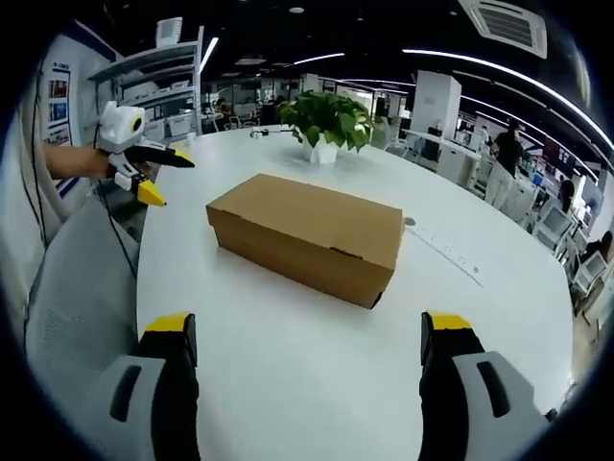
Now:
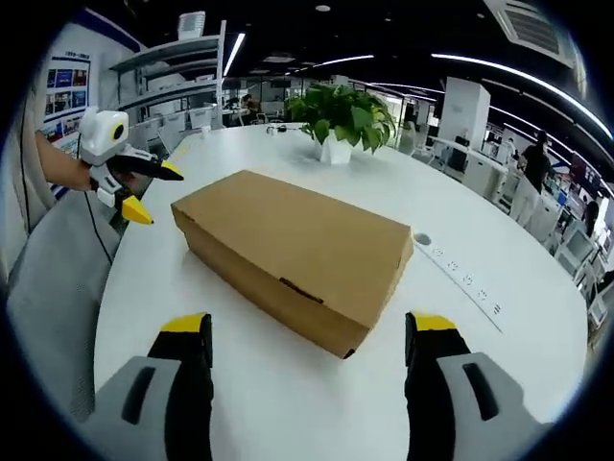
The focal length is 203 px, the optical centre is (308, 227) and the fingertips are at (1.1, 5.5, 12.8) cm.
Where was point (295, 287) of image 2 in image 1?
[342, 251]
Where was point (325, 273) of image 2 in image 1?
[356, 241]
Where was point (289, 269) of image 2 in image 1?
[331, 240]
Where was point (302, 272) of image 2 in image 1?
[341, 241]
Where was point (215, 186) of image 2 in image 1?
[240, 188]
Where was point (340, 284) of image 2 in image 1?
[366, 246]
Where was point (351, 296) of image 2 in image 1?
[376, 252]
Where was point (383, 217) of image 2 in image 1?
[380, 204]
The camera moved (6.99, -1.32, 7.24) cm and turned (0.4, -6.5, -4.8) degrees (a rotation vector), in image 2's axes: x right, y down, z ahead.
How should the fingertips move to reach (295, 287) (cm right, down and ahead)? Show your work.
In image 1: (342, 251)
Lens distortion: small
With the camera's turn undone = (342, 251) rotated by (-0.4, 6.5, 4.8) degrees = (364, 257)
Parallax in x = 364 - 295 = 69 px
Pixels from centre = 364 - 308 = 56 px
Depth = (focal length * move right - pixels from centre * move ahead) / parallax = (203 * 6.99 - 56 * 7.24) / 69 = (1418.97 - 405.44) / 69 = 1013.53 / 69 = 14.7 cm
Right of the camera ≈ -0.9 cm
Down from the camera ≈ 4.6 cm
From the fingertips = (right, down, depth) - fingertips = (-0.9, 4.6, 14.7) - (1.1, 5.5, 12.8) = (-2.0, -0.9, 1.9) cm
Between the fingers? no
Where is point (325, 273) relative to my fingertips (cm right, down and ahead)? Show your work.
In image 1: (356, 241)
Lens distortion: small
With the camera's turn undone = (356, 241) rotated by (-0.4, 6.5, 4.8) degrees = (380, 248)
Parallax in x = 380 - 325 = 55 px
Pixels from centre = 380 - 308 = 72 px
Depth = (focal length * move right - pixels from centre * move ahead) / parallax = (203 * 6.99 - 72 * 7.24) / 55 = (1418.97 - 521.28) / 55 = 897.69 / 55 = 16.3 cm
Right of the camera = (x - centre x) * depth / focal length = (325 - 308) * 16.3 / 203 = 1.4 cm
Down from the camera = (y - centre y) * depth / focal length = (273 - 227) * 16.3 / 203 = 3.7 cm
From the fingertips = (right, down, depth) - fingertips = (1.4, 3.7, 16.3) - (1.1, 5.5, 12.8) = (0.3, -1.8, 3.5) cm
Between the fingers? no
